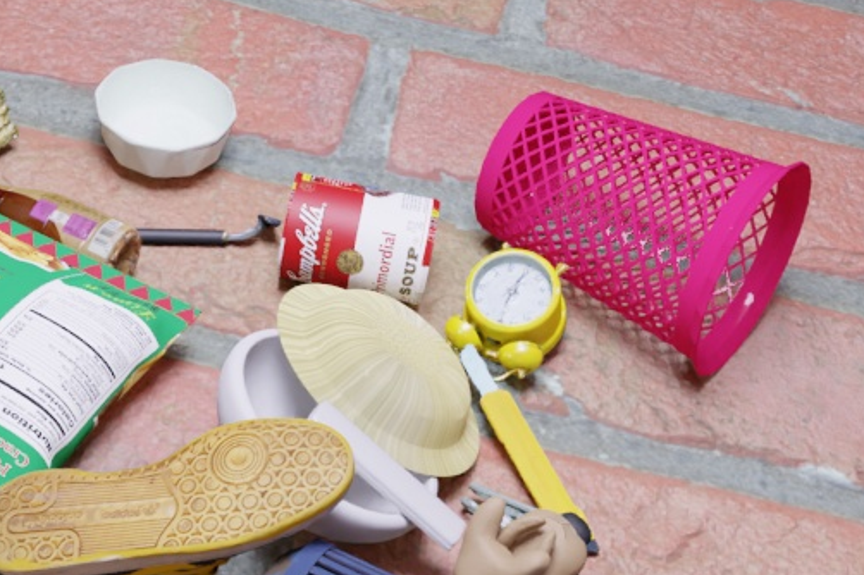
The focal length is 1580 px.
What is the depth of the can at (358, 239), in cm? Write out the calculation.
Edges: (281, 225), (432, 252)
True size across the view ≈ 12.3 cm
Size in pixels = √((432 − 281)² + (252 − 225)²) = 153 px
Distance = focal length × true size / size in pixels = 1580 × 12.3 / 153 = 127.0 cm
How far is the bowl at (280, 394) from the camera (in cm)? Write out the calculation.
Edges: (238, 341), (379, 543)
True size across the view ≈ 17.2 cm
Size in pixels = √((379 − 238)² + (543 − 341)²) = 246 px
Distance = focal length × true size / size in pixels = 1580 × 17.2 / 246 = 110.5 cm
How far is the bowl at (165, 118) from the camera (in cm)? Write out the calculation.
Edges: (97, 116), (236, 116)
True size across the view ≈ 11.8 cm
Size in pixels = 236 − 97 = 139 px
Distance = focal length × true size / size in pixels = 1580 × 11.8 / 139 = 134.1 cm
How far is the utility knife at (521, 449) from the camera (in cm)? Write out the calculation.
Edges: (467, 344), (589, 552)
True size across the view ≈ 17.9 cm
Size in pixels = √((589 − 467)² + (552 − 344)²) = 241 px
Distance = focal length × true size / size in pixels = 1580 × 17.9 / 241 = 117.4 cm
